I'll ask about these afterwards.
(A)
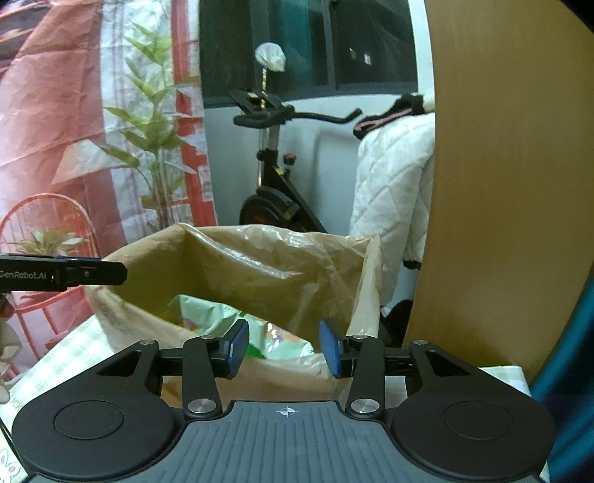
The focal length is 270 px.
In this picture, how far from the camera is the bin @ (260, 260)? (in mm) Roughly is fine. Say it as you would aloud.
Three hundred seventy millimetres

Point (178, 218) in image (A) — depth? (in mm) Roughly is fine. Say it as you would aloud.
One thousand forty-eight millimetres

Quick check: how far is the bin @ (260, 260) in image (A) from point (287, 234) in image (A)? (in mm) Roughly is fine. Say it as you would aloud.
Fifty-five millimetres

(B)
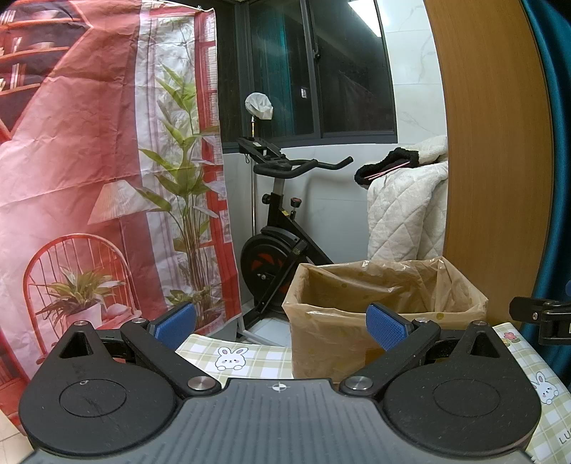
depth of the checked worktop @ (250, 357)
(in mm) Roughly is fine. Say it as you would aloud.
Five hundred eighty-seven millimetres

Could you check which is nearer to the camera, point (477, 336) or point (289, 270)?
Point (477, 336)

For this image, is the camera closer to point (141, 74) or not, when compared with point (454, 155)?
No

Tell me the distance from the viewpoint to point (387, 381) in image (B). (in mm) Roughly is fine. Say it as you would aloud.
Sixty millimetres

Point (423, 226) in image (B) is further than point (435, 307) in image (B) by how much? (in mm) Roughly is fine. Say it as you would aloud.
Three hundred fifty-three millimetres

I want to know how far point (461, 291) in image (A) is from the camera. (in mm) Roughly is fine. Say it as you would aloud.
Four hundred twenty-two millimetres

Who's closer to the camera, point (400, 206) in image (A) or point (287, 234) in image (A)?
Point (287, 234) in image (A)

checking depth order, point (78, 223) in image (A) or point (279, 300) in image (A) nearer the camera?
Point (279, 300) in image (A)

